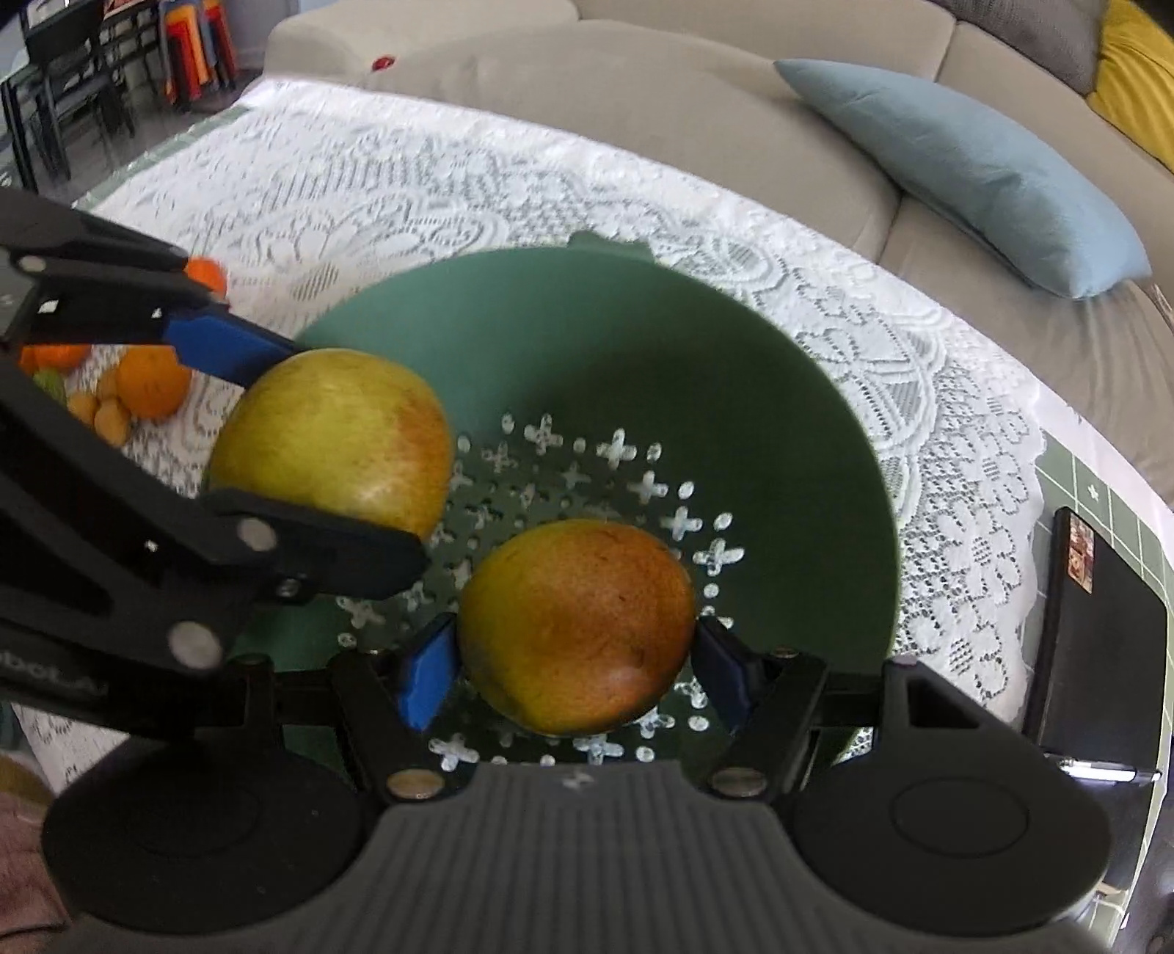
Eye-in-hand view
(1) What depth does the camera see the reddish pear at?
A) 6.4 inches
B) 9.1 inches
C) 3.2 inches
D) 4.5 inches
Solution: D) 4.5 inches
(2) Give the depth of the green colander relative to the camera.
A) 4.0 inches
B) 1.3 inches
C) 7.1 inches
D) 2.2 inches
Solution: C) 7.1 inches
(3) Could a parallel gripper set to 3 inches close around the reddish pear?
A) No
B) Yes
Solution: B) Yes
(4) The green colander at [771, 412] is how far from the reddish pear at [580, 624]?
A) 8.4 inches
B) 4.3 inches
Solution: B) 4.3 inches
